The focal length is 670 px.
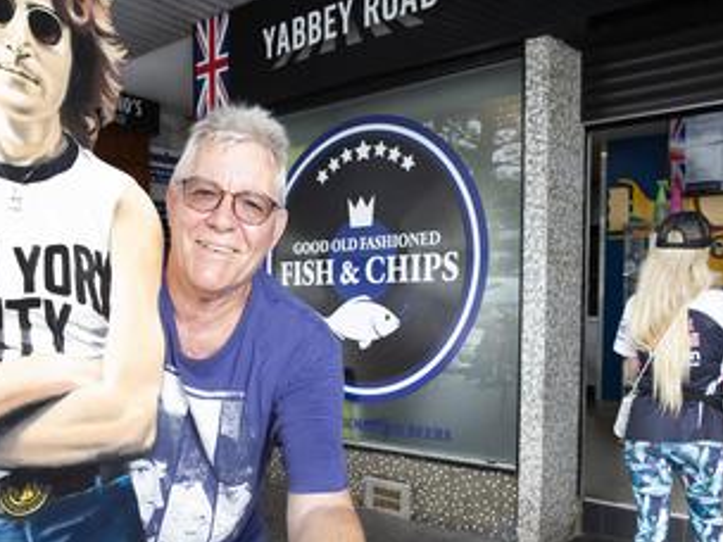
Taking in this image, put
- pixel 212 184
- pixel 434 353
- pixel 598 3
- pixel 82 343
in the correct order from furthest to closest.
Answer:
pixel 434 353 → pixel 598 3 → pixel 212 184 → pixel 82 343

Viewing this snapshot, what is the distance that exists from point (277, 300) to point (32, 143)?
576 millimetres

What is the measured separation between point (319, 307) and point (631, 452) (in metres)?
2.09

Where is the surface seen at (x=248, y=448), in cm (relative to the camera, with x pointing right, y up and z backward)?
(-23, -36, -135)

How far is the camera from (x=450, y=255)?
3901mm

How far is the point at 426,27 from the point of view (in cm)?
379

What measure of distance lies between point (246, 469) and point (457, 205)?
277 cm

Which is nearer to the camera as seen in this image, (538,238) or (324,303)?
(538,238)

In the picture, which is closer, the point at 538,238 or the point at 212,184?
the point at 212,184

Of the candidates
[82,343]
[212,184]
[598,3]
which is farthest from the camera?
[598,3]

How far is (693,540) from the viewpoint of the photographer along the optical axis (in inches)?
145

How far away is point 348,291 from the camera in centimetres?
425

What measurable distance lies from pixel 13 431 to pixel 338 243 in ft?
11.0

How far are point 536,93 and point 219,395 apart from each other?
9.31ft

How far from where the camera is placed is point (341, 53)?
408 centimetres

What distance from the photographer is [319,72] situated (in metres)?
4.17

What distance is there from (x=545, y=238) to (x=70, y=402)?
294 cm

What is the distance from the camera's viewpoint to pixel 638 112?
141 inches

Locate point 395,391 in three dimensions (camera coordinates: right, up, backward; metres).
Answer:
(0.19, -0.73, -4.11)

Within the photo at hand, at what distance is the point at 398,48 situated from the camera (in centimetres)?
390

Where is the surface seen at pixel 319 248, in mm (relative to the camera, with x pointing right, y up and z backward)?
(-287, 149, -4370)

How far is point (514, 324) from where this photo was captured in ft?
12.3

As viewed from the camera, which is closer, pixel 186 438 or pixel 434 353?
pixel 186 438
